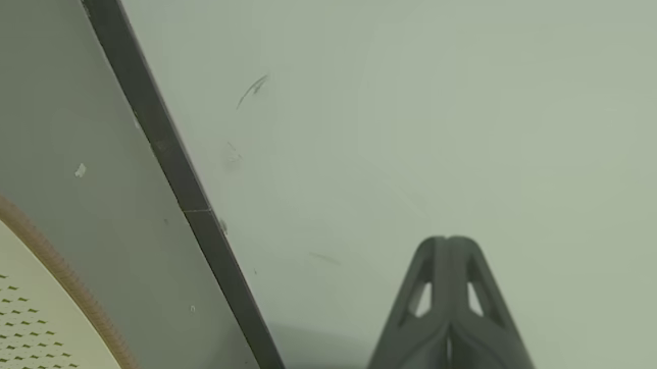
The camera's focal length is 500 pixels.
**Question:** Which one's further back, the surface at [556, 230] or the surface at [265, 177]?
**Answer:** the surface at [265, 177]

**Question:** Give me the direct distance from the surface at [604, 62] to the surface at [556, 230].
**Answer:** ~21.9 centimeters

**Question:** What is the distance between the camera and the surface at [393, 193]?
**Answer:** ~64.5 centimeters

